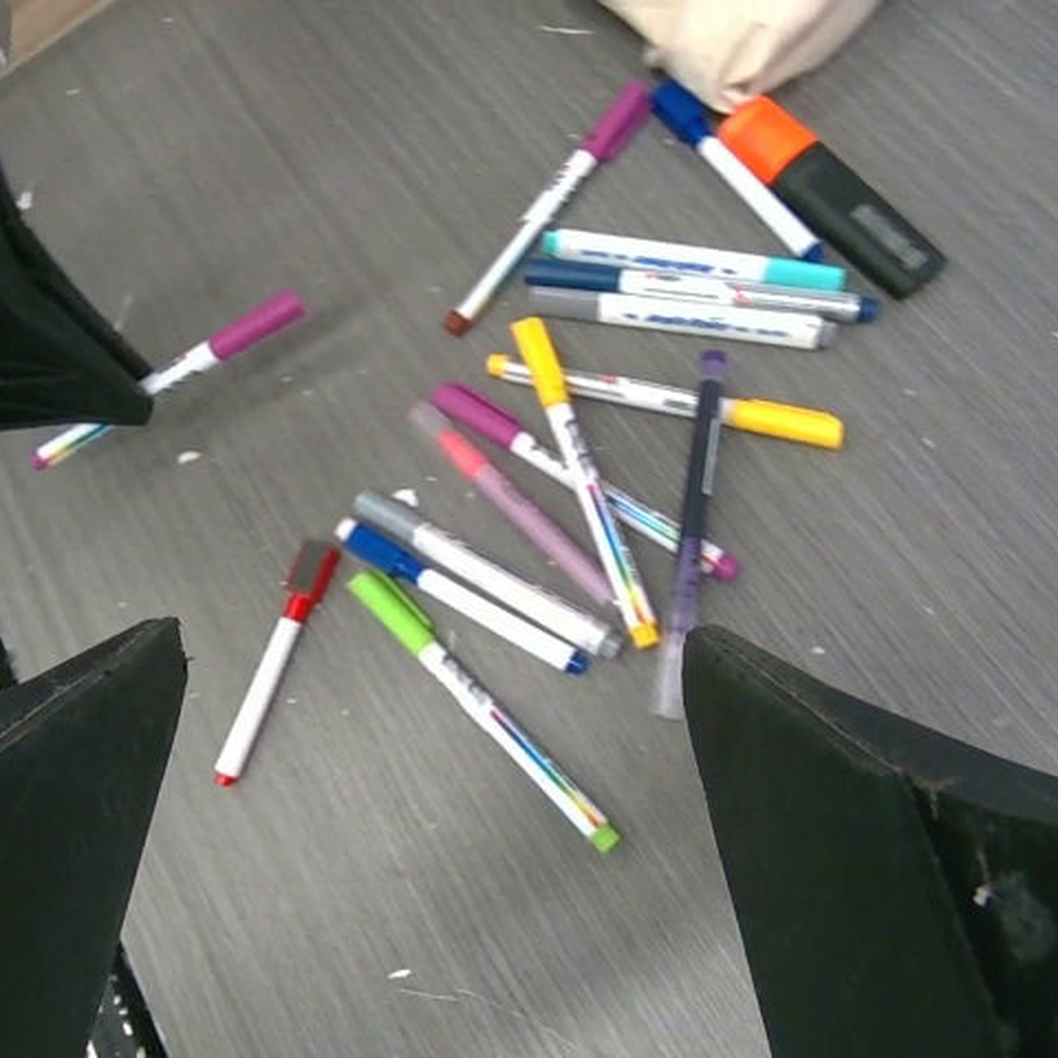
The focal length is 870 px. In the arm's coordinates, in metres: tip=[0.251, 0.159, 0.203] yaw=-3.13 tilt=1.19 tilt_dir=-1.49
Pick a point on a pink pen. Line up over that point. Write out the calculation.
Pink pen: at (426, 417)
Where the gripper would land: (526, 734)
Error right in the picture ≈ -0.038 m
Error up in the picture ≈ 0.129 m
Picture right, in the arm's axes = (cos(yaw), sin(yaw)) = (cos(-3.13), sin(-3.13)) = (-1.000, -0.012)
Picture up, in the arm's axes = (-sin(yaw), cos(yaw)) = (0.012, -1.000)
Move = error right · picture right + error up · picture up = -0.038 · (-1.000, -0.012) + 0.129 · (0.012, -1.000) = (0.040, -0.129) m
New position = tip + move = (0.251, 0.159) + (0.040, -0.129) = (0.291, 0.030) m
Distance to move = √(0.040² + (-0.129)²) = 0.135 m
Lined up to begin with (within 0.02 m)? 0.135 ≥ 0.02, so no
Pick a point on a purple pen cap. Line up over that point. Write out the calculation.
Purple pen cap: at (618, 126)
Where the gripper would land: (526, 734)
Error right in the picture ≈ 0.050 m
Error up in the picture ≈ 0.260 m
Picture right, in the arm's axes = (cos(yaw), sin(yaw)) = (cos(-3.13), sin(-3.13)) = (-1.000, -0.012)
Picture up, in the arm's axes = (-sin(yaw), cos(yaw)) = (0.012, -1.000)
Move = error right · picture right + error up · picture up = 0.050 · (-1.000, -0.012) + 0.260 · (0.012, -1.000) = (-0.047, -0.261) m
New position = tip + move = (0.251, 0.159) + (-0.047, -0.261) = (0.204, -0.102) m
Distance to move = √((-0.047)² + (-0.261)²) = 0.265 m
Lined up to begin with (within 0.02 m)? 0.265 ≥ 0.02, so no
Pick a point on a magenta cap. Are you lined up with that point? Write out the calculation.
Magenta cap: at (281, 309)
Where the gripper would land: (526, 734)
Error right in the picture ≈ -0.097 m
Error up in the picture ≈ 0.176 m
Picture right, in the arm's axes = (cos(yaw), sin(yaw)) = (cos(-3.13), sin(-3.13)) = (-1.000, -0.012)
Picture up, in the arm's axes = (-sin(yaw), cos(yaw)) = (0.012, -1.000)
Move = error right · picture right + error up · picture up = -0.097 · (-1.000, -0.012) + 0.176 · (0.012, -1.000) = (0.099, -0.175) m
New position = tip + move = (0.251, 0.159) + (0.099, -0.175) = (0.350, -0.016) m
Distance to move = √(0.099² + (-0.175)²) = 0.201 m
Lined up (within 0.02 m)? 0.201 ≥ 0.02, so no
